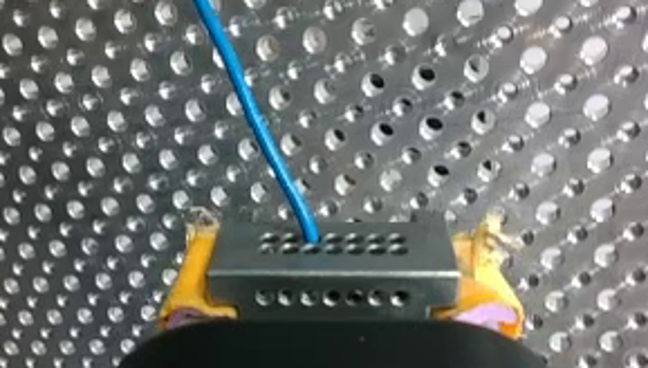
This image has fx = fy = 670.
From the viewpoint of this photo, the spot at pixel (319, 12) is 26.0 cm away.
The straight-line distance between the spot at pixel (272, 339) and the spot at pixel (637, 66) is 20.2 cm.
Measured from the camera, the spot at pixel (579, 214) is 26.2 cm away.
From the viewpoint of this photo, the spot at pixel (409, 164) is 27.4 cm away.
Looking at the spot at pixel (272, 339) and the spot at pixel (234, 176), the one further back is the spot at pixel (234, 176).
